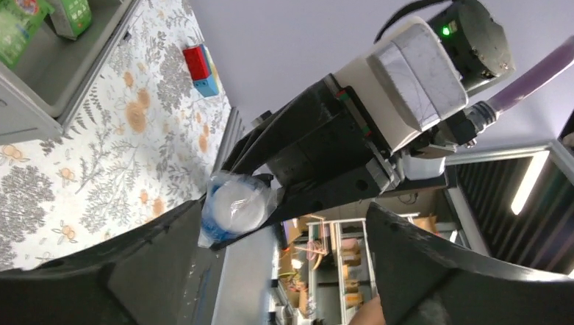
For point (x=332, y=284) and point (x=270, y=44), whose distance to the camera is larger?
point (x=332, y=284)

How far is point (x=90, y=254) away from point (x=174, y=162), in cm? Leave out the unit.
49.9

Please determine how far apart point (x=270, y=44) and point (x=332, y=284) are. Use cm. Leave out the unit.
393.9

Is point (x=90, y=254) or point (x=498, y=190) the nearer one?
point (x=90, y=254)

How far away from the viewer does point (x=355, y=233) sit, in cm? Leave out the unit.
469.6

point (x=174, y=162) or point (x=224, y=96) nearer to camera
point (x=174, y=162)

